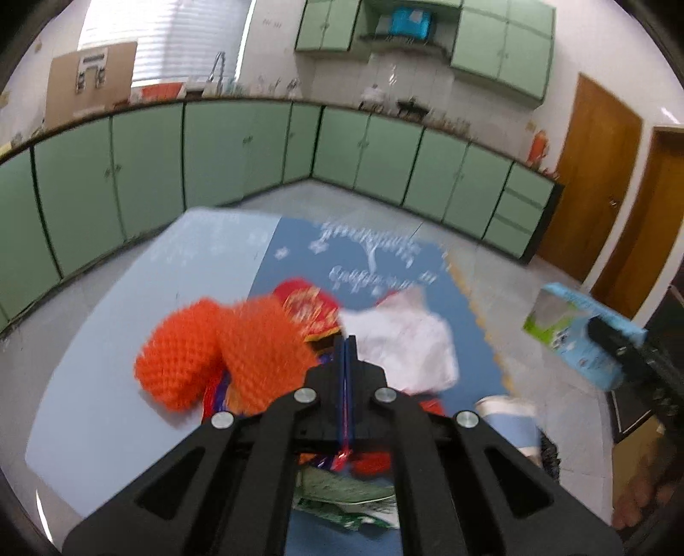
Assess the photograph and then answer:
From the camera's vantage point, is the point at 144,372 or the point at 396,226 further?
the point at 396,226

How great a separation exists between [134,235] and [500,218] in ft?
8.167

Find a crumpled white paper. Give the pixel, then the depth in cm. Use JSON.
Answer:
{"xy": [406, 355], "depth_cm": 21.8}

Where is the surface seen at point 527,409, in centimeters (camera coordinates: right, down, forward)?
(18.5, 13.0, 19.4)

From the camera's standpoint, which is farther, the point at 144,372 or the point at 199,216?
the point at 199,216

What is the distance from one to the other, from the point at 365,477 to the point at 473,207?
2089mm

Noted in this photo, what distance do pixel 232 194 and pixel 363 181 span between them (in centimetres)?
114.2

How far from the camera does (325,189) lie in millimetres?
2305

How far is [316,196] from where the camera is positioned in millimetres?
2115

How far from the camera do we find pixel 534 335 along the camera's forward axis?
0.633 ft

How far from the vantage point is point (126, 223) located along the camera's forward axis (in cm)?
101.0

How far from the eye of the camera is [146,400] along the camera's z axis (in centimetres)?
17.2

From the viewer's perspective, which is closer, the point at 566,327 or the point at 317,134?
the point at 566,327

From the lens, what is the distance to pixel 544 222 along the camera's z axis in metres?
1.569

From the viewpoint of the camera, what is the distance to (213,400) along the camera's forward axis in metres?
0.181

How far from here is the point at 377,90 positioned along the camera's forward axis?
1930 millimetres

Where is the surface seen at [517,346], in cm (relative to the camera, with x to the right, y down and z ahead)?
(86.0, 32.6, 106.4)

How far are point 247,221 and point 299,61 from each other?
271.8 cm
